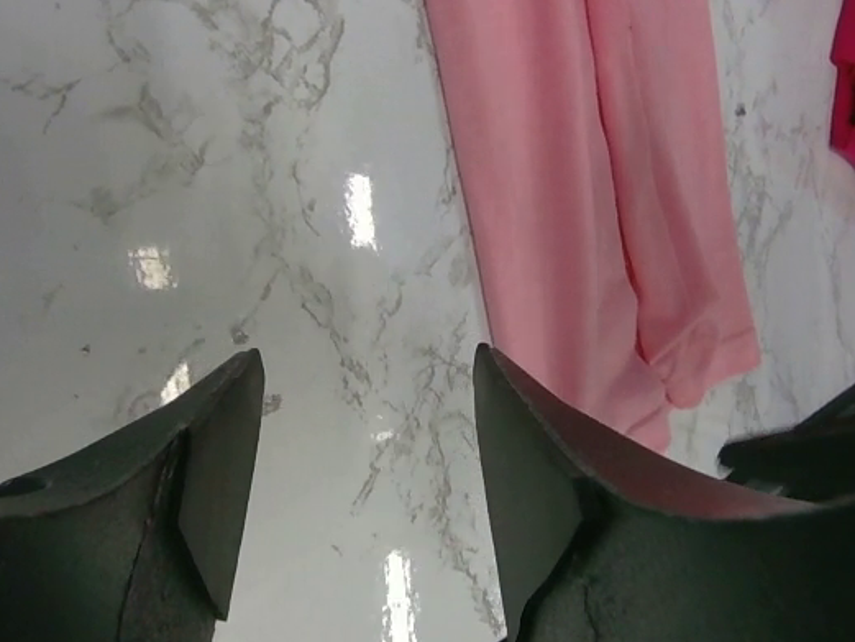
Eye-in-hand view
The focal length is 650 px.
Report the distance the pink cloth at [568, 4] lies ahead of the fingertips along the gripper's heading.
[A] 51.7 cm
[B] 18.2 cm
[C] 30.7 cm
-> B
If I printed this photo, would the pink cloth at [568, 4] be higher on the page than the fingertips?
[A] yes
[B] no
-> A
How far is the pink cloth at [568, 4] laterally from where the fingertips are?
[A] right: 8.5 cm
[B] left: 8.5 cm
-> A
